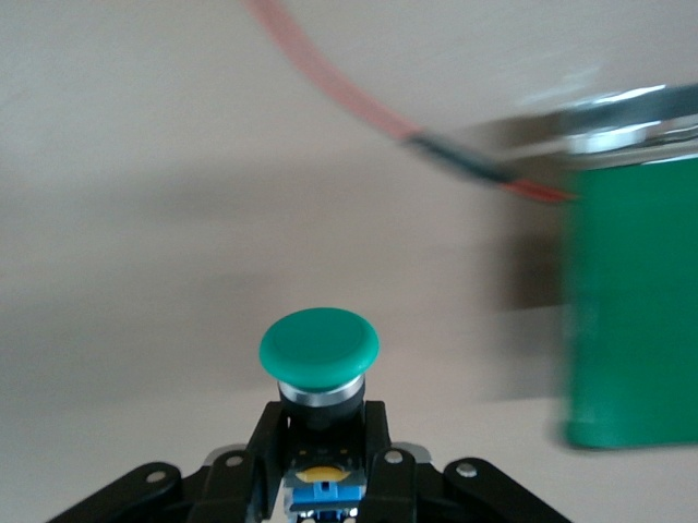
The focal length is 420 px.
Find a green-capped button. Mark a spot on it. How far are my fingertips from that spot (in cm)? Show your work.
Where the fingertips would meet: at (325, 425), depth ≈ 16.4 cm
Green-capped button: at (316, 349), depth ≈ 12.9 cm
Forward = object depth − fingertip depth = 12.9 − 16.4 = -3.5 cm
Right of the fingertips ≈ -0.1 cm
Down from the fingertips ≈ -3.7 cm
Distance = √(forward² + right² + down²) = √((-3.5)² + (-0.1)² + (-3.7)²) = 5.1 cm
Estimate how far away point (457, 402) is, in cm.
29.4
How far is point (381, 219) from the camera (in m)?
0.25
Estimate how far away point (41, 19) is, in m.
0.21
